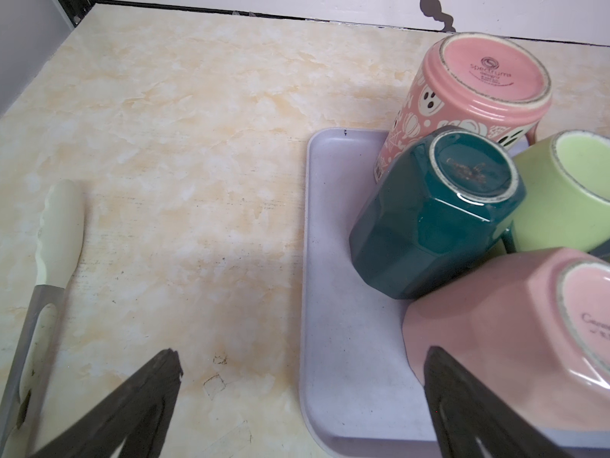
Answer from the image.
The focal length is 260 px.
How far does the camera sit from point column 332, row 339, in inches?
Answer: Close to 7.8 inches.
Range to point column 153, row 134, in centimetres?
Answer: 27.6 centimetres, roughly.
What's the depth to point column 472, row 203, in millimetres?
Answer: The depth is 128 millimetres.
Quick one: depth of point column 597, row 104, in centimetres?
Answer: Maybe 35.7 centimetres.
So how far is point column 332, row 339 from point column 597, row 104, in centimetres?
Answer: Roughly 47.8 centimetres.
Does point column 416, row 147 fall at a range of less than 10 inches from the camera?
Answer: Yes.
